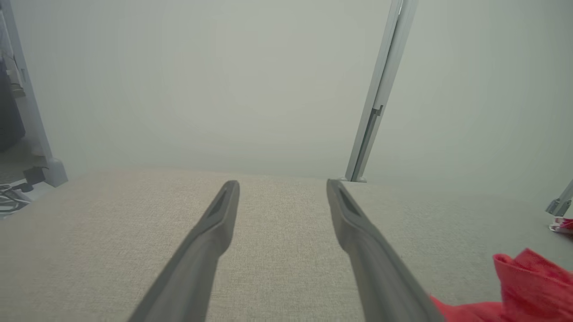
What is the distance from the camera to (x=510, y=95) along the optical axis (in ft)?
2.257

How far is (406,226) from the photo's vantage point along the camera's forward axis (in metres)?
0.334

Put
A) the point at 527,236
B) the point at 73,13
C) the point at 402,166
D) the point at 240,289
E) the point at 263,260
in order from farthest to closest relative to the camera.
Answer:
the point at 402,166 > the point at 73,13 > the point at 527,236 > the point at 263,260 > the point at 240,289

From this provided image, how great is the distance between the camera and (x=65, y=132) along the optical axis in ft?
2.145

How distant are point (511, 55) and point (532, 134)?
0.327 metres

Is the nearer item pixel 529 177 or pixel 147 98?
pixel 147 98

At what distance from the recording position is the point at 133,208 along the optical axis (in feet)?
1.007

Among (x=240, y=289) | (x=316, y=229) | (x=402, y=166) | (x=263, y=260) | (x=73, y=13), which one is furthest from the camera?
(x=402, y=166)

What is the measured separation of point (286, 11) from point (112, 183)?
0.564m

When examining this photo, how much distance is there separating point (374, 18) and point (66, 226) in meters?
0.774

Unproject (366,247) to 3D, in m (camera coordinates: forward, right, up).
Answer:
(0.069, 0.025, -0.024)

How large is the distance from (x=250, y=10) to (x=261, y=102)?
9.21 inches

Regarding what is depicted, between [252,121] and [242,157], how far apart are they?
0.125 metres

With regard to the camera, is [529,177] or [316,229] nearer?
[316,229]

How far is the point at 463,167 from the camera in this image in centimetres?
80.5

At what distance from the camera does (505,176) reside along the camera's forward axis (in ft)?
2.724

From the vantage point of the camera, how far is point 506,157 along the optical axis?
0.792 meters

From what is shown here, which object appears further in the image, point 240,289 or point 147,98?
point 147,98

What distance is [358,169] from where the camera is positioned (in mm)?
789

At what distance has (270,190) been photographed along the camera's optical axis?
0.393 m

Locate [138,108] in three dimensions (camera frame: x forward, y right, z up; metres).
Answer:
(0.640, -0.447, 0.192)

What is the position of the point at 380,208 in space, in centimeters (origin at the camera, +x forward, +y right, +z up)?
(37.7, 16.1, -6.2)

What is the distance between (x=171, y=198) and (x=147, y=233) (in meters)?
0.083
